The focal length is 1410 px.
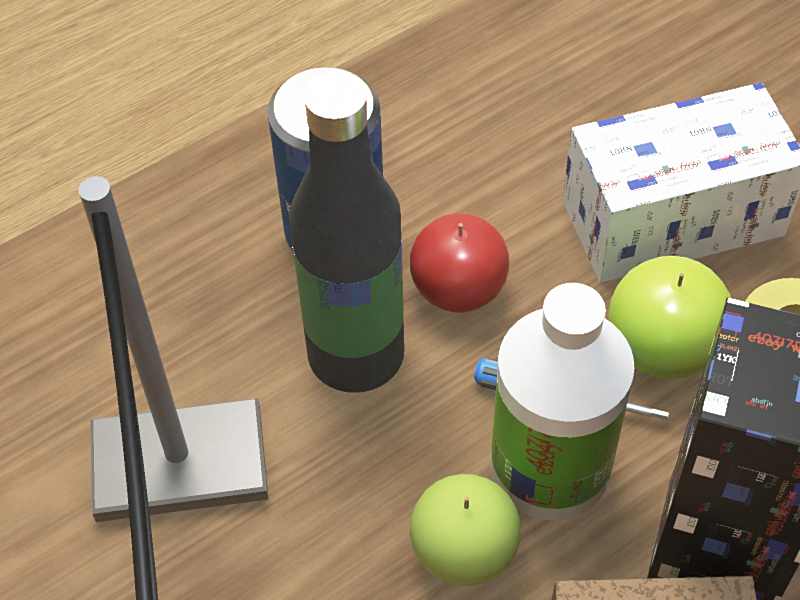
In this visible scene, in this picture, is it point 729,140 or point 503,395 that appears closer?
point 503,395

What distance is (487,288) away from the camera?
2.789 ft

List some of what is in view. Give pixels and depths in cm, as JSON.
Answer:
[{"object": "box", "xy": [682, 180], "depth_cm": 84.6}]

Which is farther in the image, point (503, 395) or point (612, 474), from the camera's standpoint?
point (612, 474)

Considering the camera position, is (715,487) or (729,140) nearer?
(715,487)

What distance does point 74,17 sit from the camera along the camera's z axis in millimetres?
2134

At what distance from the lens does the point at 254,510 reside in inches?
31.87

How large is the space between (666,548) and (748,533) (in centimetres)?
5.4

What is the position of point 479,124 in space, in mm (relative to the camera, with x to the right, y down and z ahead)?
(55, -121, 972)

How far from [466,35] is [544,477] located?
38.8cm

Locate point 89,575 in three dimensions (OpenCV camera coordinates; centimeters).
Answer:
(-17.4, 15.4, 78.9)

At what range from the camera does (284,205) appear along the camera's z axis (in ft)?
2.862

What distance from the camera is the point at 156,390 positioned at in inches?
29.28

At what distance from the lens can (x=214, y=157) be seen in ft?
3.147

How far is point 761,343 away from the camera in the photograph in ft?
2.109

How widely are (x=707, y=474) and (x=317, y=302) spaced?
240 millimetres

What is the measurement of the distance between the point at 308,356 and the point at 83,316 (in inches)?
5.88

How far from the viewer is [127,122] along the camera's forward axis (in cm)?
201.3
